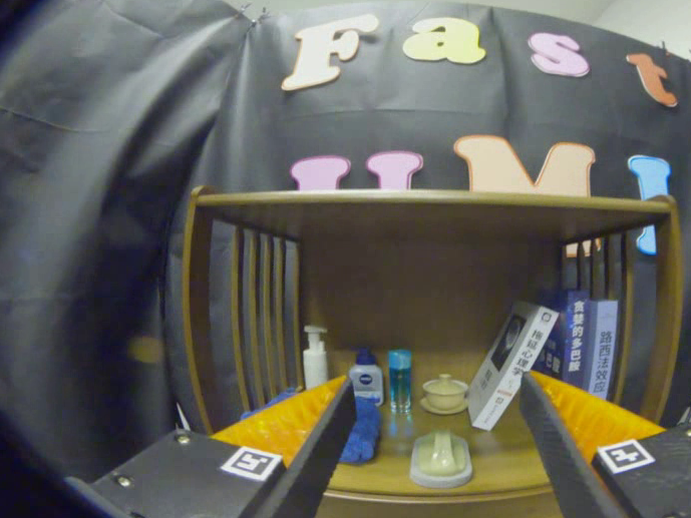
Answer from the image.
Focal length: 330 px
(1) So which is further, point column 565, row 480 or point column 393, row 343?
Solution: point column 393, row 343
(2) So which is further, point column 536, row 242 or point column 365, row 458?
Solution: point column 536, row 242
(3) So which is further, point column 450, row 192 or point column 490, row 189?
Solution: point column 490, row 189
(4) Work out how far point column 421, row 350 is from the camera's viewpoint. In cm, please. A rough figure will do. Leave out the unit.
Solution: 62
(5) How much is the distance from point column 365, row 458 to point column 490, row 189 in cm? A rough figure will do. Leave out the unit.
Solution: 62
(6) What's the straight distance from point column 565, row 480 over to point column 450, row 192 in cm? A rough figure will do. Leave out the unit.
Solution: 28
